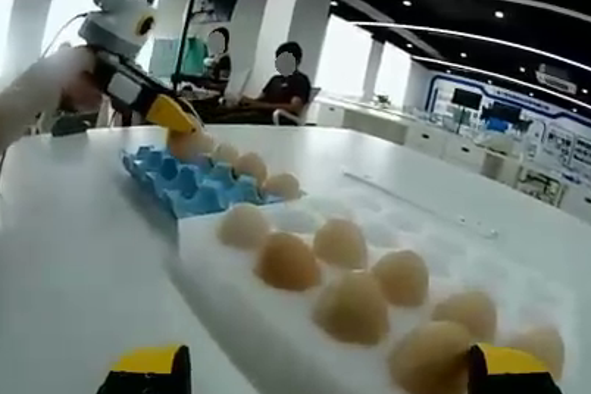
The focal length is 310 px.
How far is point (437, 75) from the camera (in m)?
5.967
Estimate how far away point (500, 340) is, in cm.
15.7
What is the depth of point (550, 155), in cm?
260.8
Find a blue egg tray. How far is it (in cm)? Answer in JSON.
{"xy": [197, 187], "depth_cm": 29.8}
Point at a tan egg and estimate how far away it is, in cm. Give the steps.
Location: (350, 310)
Edge pixels: (315, 308), (387, 308)
Span in the image = 387 - 315 = 72 px
Physical span ≈ 3.8 cm
Distance from the camera = focal length × physical span / span in the image = 310 × 3.8 / 72 = 16.4 cm
